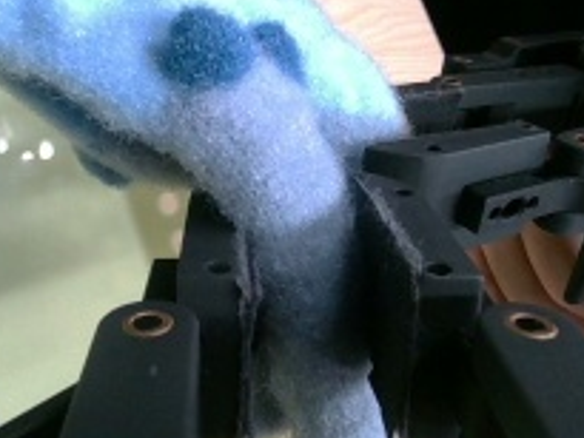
Weighing the glove at (115, 4) against the spot at pixel (556, 251) for camera distance, the nearer is the glove at (115, 4).
Between the spot at pixel (38, 186) and the spot at pixel (360, 368), the nearer to the camera turns out to be the spot at pixel (360, 368).
Measured from the camera, the spot at pixel (400, 143) is 11.3 cm away.
The estimated depth of the spot at pixel (423, 27) from the camera is 64.8 cm.
